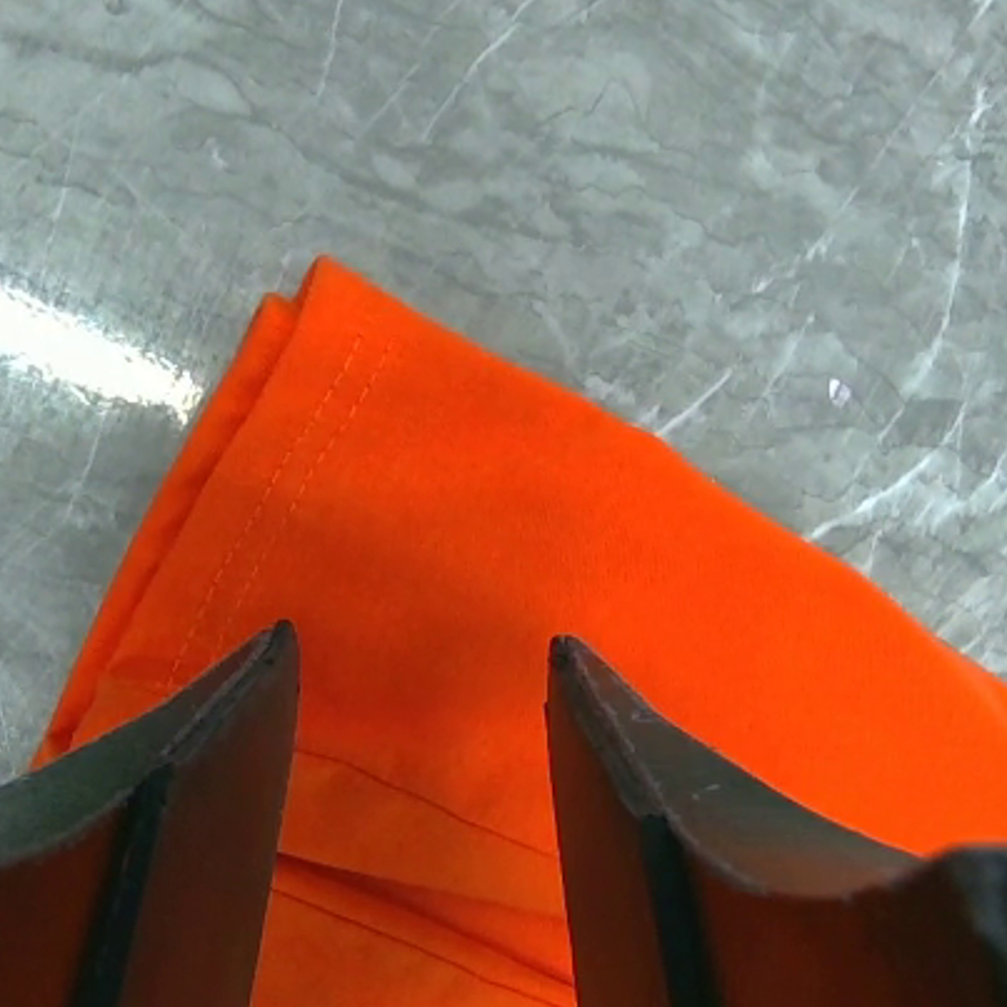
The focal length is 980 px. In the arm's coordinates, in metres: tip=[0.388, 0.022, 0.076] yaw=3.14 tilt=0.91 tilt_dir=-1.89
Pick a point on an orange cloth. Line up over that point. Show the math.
Orange cloth: pixel (381, 488)
Going straight down, the gripper lands at: (331, 614)
Gap right in the picture ≈ 0.010 m
Gap up in the picture ≈ 0.026 m
Picture right, in the arm's axes = (cos(yaw), sin(yaw)) = (cos(3.14), sin(3.14)) = (-1.000, 0.002)
Picture up, in the arm's axes = (-sin(yaw), cos(yaw)) = (-0.002, -1.000)
Move = gap right × picture right + gap up × picture up = 0.010 × (-1.000, 0.002) + 0.026 × (-0.002, -1.000) = (-0.010, -0.026) m
New position = tip + move = (0.388, 0.022) + (-0.010, -0.026) = (0.378, -0.004) m
Distance to move = √((-0.010)² + (-0.026)²) = 0.028 m
Lined up before moving (within 0.02 m)? 0.028 ≥ 0.02, so no
